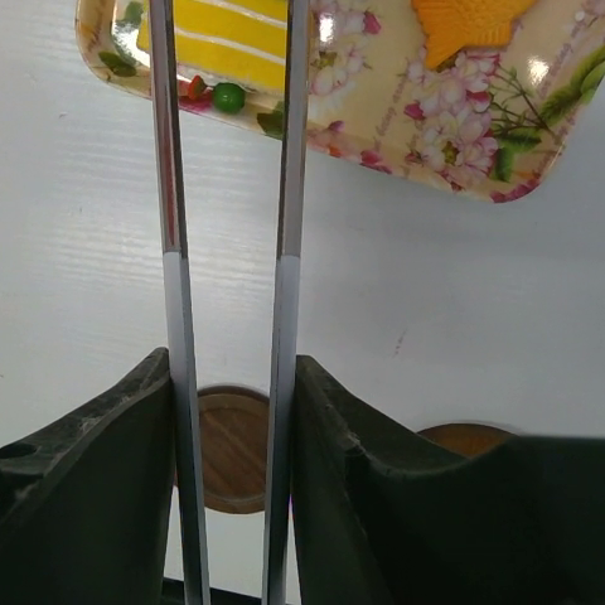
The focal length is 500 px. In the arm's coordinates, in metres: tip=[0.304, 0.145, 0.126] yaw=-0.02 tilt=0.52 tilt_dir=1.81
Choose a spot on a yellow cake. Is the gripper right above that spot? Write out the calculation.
Yellow cake: at (232, 40)
Spot straight below the gripper: (268, 256)
Error right in the picture ≈ -0.014 m
Error up in the picture ≈ 0.096 m
Picture right, in the arm's axes = (cos(yaw), sin(yaw)) = (cos(-0.02), sin(-0.02)) = (1.000, -0.020)
Picture up, in the arm's axes = (-sin(yaw), cos(yaw)) = (0.020, 1.000)
Move = error right · picture right + error up · picture up = -0.014 · (1.000, -0.020) + 0.096 · (0.020, 1.000) = (-0.012, 0.096) m
New position = tip + move = (0.304, 0.145) + (-0.012, 0.096) = (0.292, 0.241) m
Distance to move = √((-0.012)² + 0.096²) = 0.097 m
Lined up (within 0.02 m)? 0.097 ≥ 0.02, so no
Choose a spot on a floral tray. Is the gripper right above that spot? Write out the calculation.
Floral tray: at (478, 126)
Spot straight below the gripper: (268, 256)
Error right in the picture ≈ 0.091 m
Error up in the picture ≈ 0.065 m
Picture right, in the arm's axes = (cos(yaw), sin(yaw)) = (cos(-0.02), sin(-0.02)) = (1.000, -0.020)
Picture up, in the arm's axes = (-sin(yaw), cos(yaw)) = (0.020, 1.000)
Move = error right · picture right + error up · picture up = 0.091 · (1.000, -0.020) + 0.065 · (0.020, 1.000) = (0.092, 0.063) m
New position = tip + move = (0.304, 0.145) + (0.092, 0.063) = (0.396, 0.208) m
Distance to move = √(0.092² + 0.063²) = 0.112 m
Lined up (within 0.02 m)? 0.112 ≥ 0.02, so no
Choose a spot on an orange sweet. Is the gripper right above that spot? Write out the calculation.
Orange sweet: at (455, 24)
Spot straight below the gripper: (268, 256)
Error right in the picture ≈ 0.073 m
Error up in the picture ≈ 0.102 m
Picture right, in the arm's axes = (cos(yaw), sin(yaw)) = (cos(-0.02), sin(-0.02)) = (1.000, -0.020)
Picture up, in the arm's axes = (-sin(yaw), cos(yaw)) = (0.020, 1.000)
Move = error right · picture right + error up · picture up = 0.073 · (1.000, -0.020) + 0.102 · (0.020, 1.000) = (0.075, 0.101) m
New position = tip + move = (0.304, 0.145) + (0.075, 0.101) = (0.379, 0.246) m
Distance to move = √(0.075² + 0.101²) = 0.126 m
Lined up (within 0.02 m)? 0.126 ≥ 0.02, so no
